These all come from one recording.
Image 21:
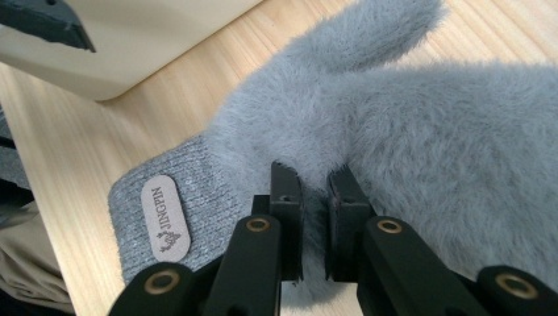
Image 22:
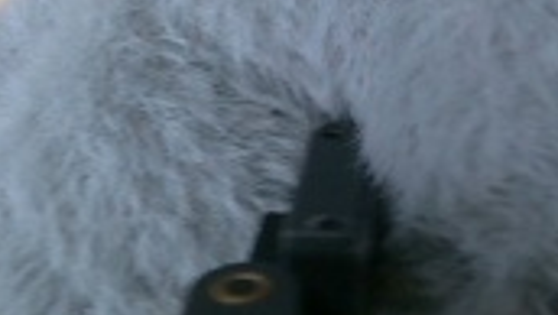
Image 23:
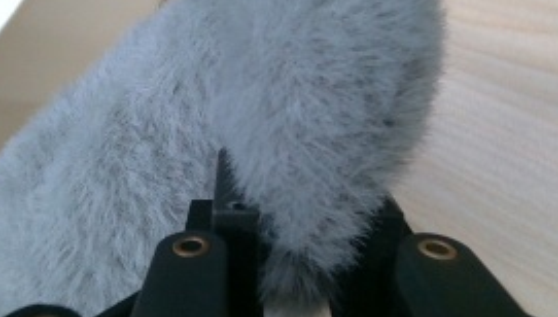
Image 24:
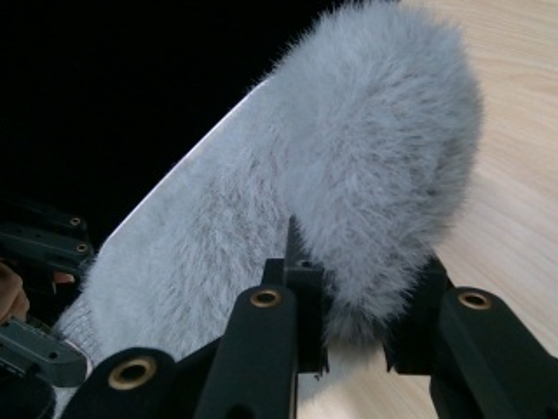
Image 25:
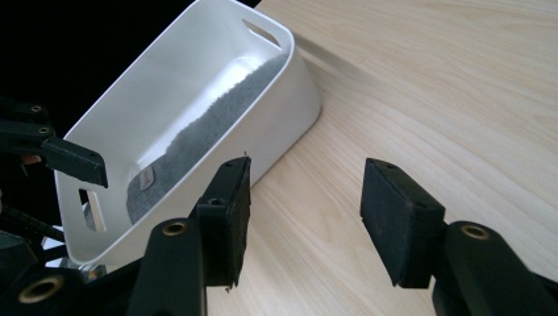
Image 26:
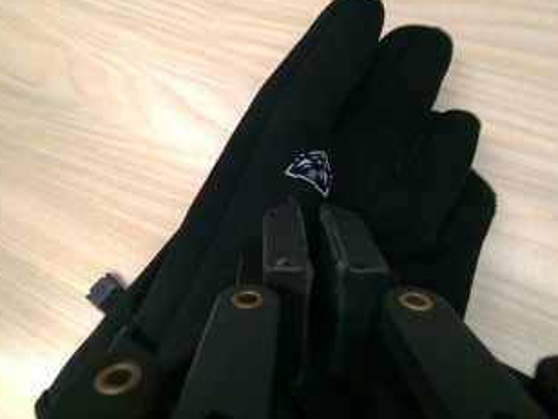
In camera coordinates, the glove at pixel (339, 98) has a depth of 0.114 metres.
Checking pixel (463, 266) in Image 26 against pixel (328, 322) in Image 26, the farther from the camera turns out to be pixel (463, 266) in Image 26.
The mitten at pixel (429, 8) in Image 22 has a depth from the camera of 0.083 metres.
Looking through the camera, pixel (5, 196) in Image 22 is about 0.107 metres away.
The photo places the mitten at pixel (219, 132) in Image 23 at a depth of 0.101 metres.
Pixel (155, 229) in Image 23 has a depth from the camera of 0.108 metres.
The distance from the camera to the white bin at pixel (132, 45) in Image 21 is 0.188 metres.
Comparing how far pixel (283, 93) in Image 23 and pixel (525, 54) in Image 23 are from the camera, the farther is pixel (525, 54) in Image 23.
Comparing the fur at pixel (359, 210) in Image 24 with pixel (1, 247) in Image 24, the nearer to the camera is the fur at pixel (359, 210) in Image 24.
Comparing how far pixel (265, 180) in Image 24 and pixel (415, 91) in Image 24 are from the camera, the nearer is pixel (415, 91) in Image 24.
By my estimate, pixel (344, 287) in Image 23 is 0.079 metres from the camera.
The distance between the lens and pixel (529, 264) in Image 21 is 0.096 metres.
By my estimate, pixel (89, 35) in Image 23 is 0.295 metres from the camera.
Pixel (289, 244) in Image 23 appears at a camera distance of 0.081 metres.
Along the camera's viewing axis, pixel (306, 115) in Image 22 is 0.092 metres out.
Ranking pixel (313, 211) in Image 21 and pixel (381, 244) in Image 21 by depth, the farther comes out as pixel (313, 211) in Image 21.
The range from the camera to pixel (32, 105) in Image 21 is 0.245 metres.
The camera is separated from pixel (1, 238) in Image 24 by 0.217 metres.
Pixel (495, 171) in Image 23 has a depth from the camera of 0.209 metres.
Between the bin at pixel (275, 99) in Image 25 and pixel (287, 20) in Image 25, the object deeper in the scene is pixel (287, 20) in Image 25.
